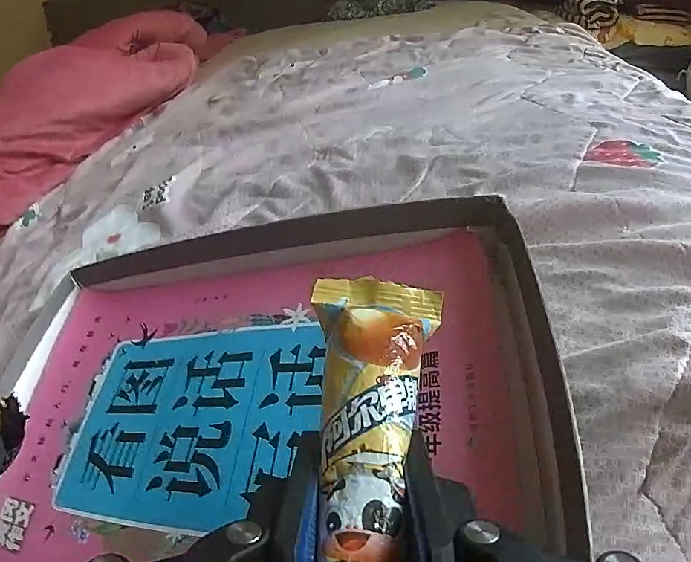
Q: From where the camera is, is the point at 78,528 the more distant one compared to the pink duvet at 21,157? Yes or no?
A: No.
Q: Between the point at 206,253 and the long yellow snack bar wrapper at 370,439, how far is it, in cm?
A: I'd say 21 cm.
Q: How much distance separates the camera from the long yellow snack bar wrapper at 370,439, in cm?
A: Roughly 10 cm.
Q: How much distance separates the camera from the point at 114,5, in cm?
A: Depth: 170 cm.
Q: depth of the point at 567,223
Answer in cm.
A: It's roughly 25 cm from the lens.
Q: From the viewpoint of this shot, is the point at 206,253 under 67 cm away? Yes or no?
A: Yes.
